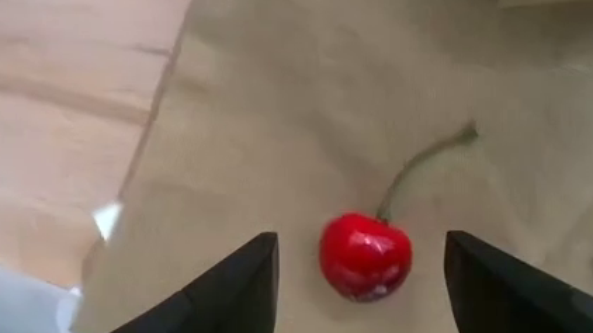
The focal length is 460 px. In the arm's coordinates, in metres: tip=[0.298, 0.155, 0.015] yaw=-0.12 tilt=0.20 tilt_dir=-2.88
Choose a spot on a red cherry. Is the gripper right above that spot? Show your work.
Red cherry: at (367, 256)
Where the gripper would land: (371, 236)
Gap right in the picture ≈ -0.002 m
Gap up in the picture ≈ -0.004 m
Picture right, in the arm's axes = (cos(yaw), sin(yaw)) = (cos(-0.12), sin(-0.12)) = (0.993, -0.120)
Picture up, in the arm's axes = (-sin(yaw), cos(yaw)) = (0.120, 0.993)
Move = gap right · picture right + gap up · picture up = -0.002 · (0.993, -0.120) + (-0.004) · (0.120, 0.993) = (-0.002, -0.004) m
Goal = tip + move = (0.298, 0.155) + (-0.002, -0.004) = (0.296, 0.151) m
Length of the move = √((-0.002)² + (-0.004)²) = 0.004 m
Lined up (within 0.02 m)? 0.004 < 0.02, so yes
